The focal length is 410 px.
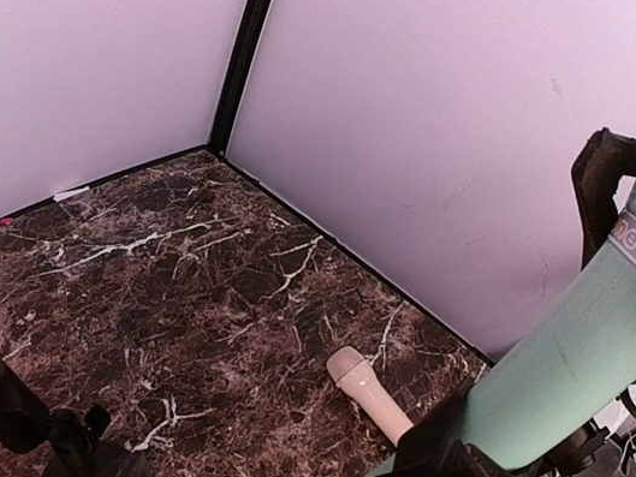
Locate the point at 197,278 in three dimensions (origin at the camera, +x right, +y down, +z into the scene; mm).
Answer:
(-159, 52, 530)

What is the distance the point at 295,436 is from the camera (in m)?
0.411

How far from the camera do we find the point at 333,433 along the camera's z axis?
1.411 ft

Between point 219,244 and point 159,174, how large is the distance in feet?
0.612

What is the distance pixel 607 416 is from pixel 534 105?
1.337 ft

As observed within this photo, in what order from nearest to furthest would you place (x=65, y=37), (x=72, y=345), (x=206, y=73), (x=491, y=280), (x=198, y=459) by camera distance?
(x=198, y=459) < (x=72, y=345) < (x=65, y=37) < (x=491, y=280) < (x=206, y=73)

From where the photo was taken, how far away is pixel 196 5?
0.570m

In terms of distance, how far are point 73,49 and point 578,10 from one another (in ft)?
2.194

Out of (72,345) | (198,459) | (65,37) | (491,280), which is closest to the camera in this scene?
(198,459)

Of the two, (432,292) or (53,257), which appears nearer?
(53,257)

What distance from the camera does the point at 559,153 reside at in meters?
0.505

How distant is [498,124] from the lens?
0.543 m

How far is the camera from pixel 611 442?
0.557 m

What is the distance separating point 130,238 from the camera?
0.535m

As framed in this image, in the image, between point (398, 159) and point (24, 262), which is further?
point (398, 159)

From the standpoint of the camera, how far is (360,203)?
0.728 m

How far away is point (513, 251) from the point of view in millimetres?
596

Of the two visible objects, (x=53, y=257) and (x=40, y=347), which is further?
(x=53, y=257)

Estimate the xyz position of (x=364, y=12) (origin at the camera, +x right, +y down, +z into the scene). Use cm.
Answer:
(7.8, -35.6, 58.4)

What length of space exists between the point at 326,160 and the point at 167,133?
0.964 feet

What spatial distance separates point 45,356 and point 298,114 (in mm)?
568

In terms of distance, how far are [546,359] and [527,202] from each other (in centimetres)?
53.6

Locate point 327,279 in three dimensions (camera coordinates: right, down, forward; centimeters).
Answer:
(1.5, 6.1, 62.0)
